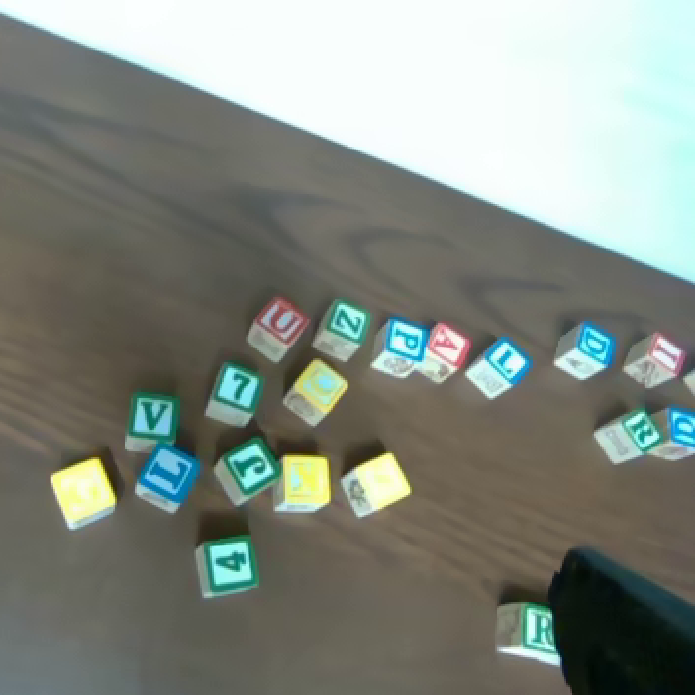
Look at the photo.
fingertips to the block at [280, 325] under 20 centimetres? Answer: Nope.
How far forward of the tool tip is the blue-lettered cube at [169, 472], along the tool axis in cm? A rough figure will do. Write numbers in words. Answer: Twenty-five centimetres.
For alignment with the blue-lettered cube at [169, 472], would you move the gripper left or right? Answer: Left.
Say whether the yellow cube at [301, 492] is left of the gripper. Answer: Nope.
